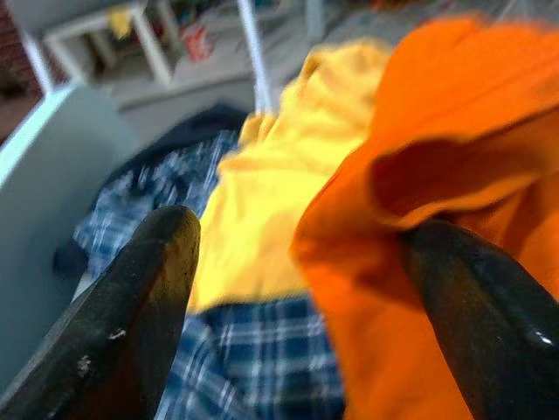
<question>What depth would a depth sensor at the camera report for the spot at (486,393)?</question>
<answer>2.6 in.</answer>
<question>What depth would a depth sensor at the camera report for the spot at (515,373)?</question>
<answer>2.3 in.</answer>
<question>What depth would a depth sensor at the camera report for the spot at (407,388)?</question>
<answer>3.7 in.</answer>
